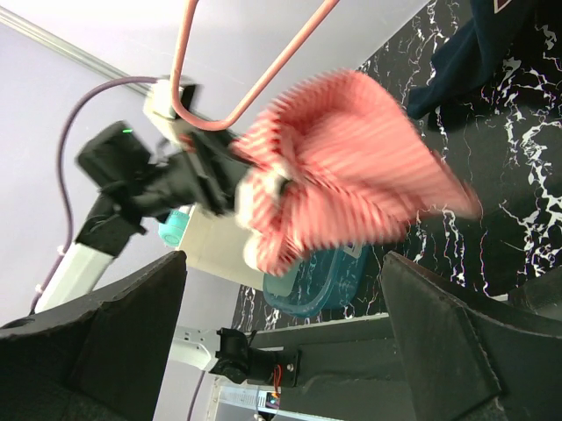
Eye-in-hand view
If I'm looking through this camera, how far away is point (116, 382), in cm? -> 9cm.
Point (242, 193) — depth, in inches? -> 15in.
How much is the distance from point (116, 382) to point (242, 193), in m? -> 0.29m.
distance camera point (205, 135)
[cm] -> 36cm.
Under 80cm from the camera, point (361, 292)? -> Yes.
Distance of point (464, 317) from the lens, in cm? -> 8cm.
